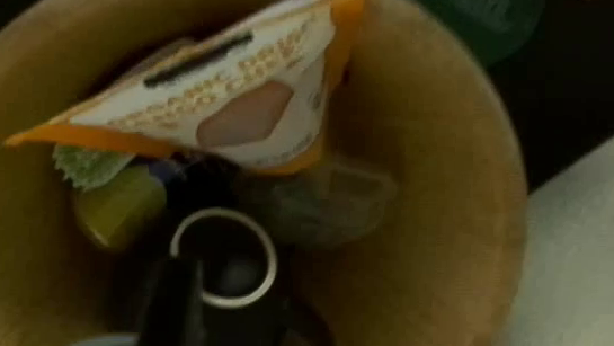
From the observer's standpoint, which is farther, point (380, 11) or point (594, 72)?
point (594, 72)

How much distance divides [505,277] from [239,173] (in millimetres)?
171

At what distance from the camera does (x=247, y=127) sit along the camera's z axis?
0.399 metres

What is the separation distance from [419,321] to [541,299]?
9.3cm

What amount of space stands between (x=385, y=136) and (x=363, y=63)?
0.208 ft

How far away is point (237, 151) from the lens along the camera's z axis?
1.391ft

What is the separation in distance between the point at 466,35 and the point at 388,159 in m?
0.109

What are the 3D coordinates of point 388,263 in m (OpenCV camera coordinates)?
(0.049, 0.056, 0.510)

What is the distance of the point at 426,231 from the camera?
487 mm

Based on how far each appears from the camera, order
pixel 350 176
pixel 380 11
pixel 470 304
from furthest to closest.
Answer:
pixel 350 176, pixel 470 304, pixel 380 11

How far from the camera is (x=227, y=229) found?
1.613 ft

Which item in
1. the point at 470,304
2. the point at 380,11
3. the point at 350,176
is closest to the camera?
the point at 380,11

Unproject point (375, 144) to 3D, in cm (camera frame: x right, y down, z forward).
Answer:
(4.1, -1.7, 50.8)

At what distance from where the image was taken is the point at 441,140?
1.480ft

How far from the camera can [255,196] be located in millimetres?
511

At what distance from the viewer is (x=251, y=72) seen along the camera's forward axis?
0.359m

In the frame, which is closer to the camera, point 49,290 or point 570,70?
point 49,290

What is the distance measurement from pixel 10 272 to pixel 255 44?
0.207 m

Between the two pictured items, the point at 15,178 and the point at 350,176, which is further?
the point at 350,176

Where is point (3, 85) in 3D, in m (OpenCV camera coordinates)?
(-0.137, -0.040, 0.368)

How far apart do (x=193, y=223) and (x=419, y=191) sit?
0.443ft

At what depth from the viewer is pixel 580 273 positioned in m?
0.533

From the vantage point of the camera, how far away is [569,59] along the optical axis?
22.63 inches
